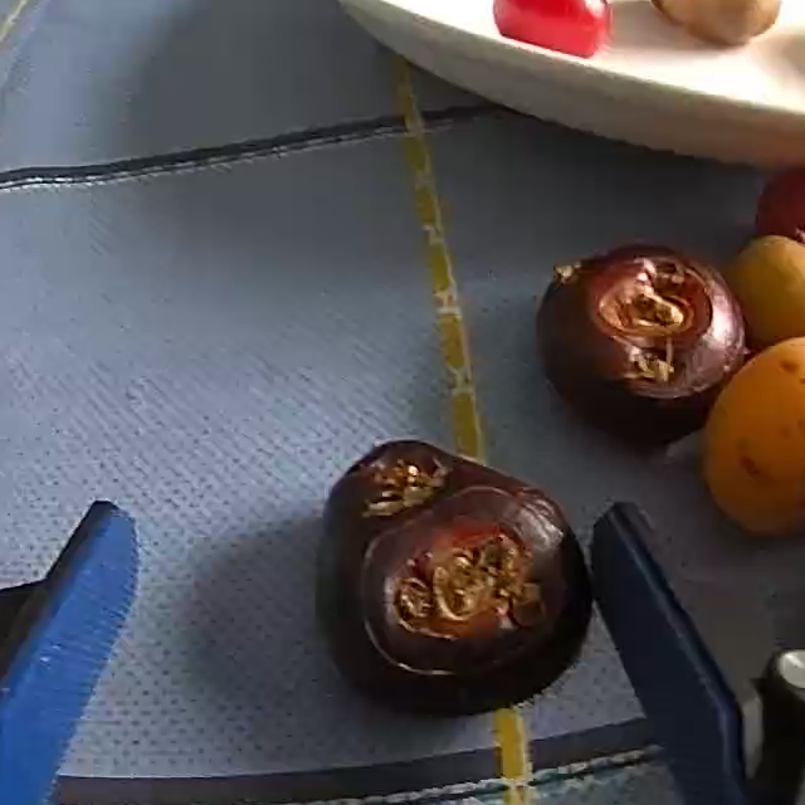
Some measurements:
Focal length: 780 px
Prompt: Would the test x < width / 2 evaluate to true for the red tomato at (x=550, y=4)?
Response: No

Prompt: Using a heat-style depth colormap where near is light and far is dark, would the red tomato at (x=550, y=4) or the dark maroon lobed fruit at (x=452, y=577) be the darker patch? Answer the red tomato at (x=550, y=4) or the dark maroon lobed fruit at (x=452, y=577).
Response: The red tomato

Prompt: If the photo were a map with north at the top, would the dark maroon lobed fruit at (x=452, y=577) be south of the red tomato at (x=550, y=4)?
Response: Yes

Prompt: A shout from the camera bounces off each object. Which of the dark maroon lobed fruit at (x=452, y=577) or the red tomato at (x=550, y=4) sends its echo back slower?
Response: The red tomato

